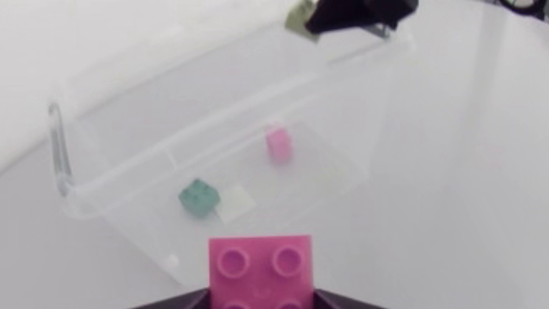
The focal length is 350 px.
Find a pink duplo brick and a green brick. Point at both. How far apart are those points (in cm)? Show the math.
Pink duplo brick: at (261, 266), depth ≈ 10.4 cm
Green brick: at (199, 197), depth ≈ 36.8 cm
Gap across the image ≈ 7.0 cm
Depth gap = 36.8 − 10.4 = 26.4 cm
Straight-line distance = √(gap across the image² + depth gap²) = √(7.0² + 26.4²) = 27.3 cm
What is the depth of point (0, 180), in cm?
50.1
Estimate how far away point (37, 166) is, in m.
0.498
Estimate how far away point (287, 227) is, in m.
0.351
